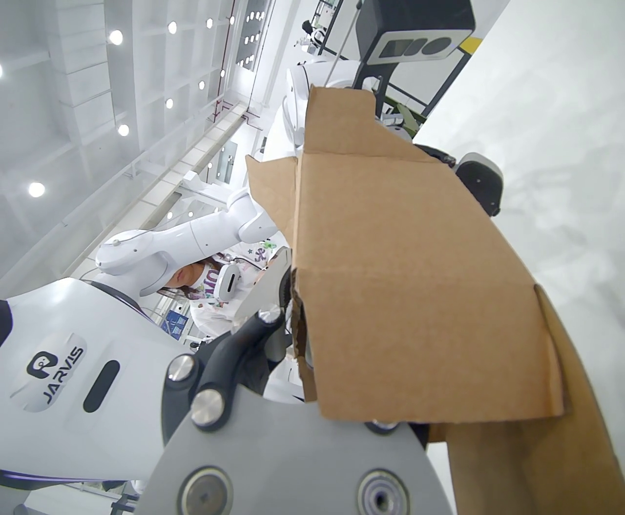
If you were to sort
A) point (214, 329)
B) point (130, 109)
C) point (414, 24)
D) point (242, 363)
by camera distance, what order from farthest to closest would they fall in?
point (130, 109) > point (214, 329) > point (414, 24) > point (242, 363)

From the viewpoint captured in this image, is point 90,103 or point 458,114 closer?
point 458,114

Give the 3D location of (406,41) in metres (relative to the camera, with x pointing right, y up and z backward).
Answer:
(0.061, 0.124, -0.139)

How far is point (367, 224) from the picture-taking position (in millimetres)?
89

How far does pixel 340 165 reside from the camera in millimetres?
116

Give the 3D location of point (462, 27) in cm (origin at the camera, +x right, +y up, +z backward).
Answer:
(9.0, 12.6, -12.7)

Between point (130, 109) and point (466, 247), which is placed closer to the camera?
point (466, 247)

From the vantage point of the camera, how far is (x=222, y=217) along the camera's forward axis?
49.4 cm

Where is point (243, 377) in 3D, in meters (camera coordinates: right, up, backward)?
(-0.019, -0.039, -0.066)

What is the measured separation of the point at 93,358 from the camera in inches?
11.85

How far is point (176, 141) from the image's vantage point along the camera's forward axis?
5476 mm

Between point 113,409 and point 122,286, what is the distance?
218 millimetres

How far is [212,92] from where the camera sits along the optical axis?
6.026 metres

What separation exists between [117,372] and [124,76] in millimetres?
5610

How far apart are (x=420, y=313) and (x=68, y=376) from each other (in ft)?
1.406

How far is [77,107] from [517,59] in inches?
215.22

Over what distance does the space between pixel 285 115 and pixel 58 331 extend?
439mm

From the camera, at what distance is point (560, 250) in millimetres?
195

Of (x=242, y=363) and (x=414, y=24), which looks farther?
(x=414, y=24)

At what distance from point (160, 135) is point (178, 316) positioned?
4.008m

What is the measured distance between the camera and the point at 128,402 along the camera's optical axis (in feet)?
1.042

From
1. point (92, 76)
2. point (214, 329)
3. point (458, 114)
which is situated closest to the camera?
point (458, 114)

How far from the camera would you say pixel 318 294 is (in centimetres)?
6.9
